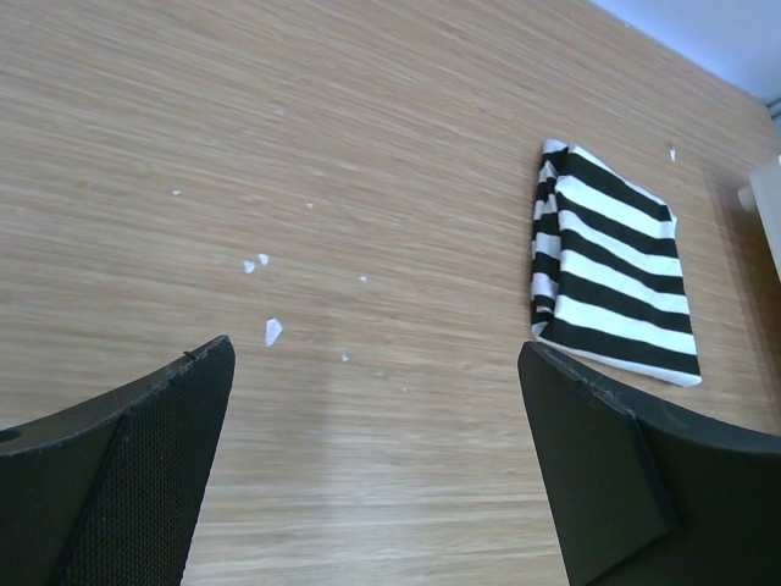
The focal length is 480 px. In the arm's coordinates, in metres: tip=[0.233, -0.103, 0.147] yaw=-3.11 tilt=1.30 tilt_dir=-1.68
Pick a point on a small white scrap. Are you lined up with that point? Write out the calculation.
Small white scrap: at (275, 329)
Where the gripper would land, going straight down: (273, 414)
Gap right in the picture ≈ -0.003 m
Gap up in the picture ≈ 0.048 m
Picture right, in the arm's axes = (cos(yaw), sin(yaw)) = (cos(-3.11), sin(-3.11)) = (-1.000, -0.032)
Picture up, in the arm's axes = (-sin(yaw), cos(yaw)) = (0.032, -1.000)
Move = gap right · picture right + gap up · picture up = -0.003 · (-1.000, -0.032) + 0.048 · (0.032, -1.000) = (0.005, -0.048) m
Goal = tip + move = (0.233, -0.103) + (0.005, -0.048) = (0.238, -0.151) m
Length of the move = √(0.005² + (-0.048)²) = 0.048 m
Lined up (within 0.02 m)? 0.048 ≥ 0.02, so no
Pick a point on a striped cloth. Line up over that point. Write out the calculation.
Striped cloth: at (608, 298)
Where the gripper would land, going straight down: (273, 414)
Gap right in the picture ≈ 0.256 m
Gap up in the picture ≈ 0.104 m
Picture right, in the arm's axes = (cos(yaw), sin(yaw)) = (cos(-3.11), sin(-3.11)) = (-1.000, -0.032)
Picture up, in the arm's axes = (-sin(yaw), cos(yaw)) = (0.032, -1.000)
Move = gap right · picture right + gap up · picture up = 0.256 · (-1.000, -0.032) + 0.104 · (0.032, -1.000) = (-0.253, -0.112) m
Goal = tip + move = (0.233, -0.103) + (-0.253, -0.112) = (-0.020, -0.215) m
Length of the move = √((-0.253)² + (-0.112)²) = 0.277 m
Lined up already (within 0.02 m)? 0.277 ≥ 0.02, so no
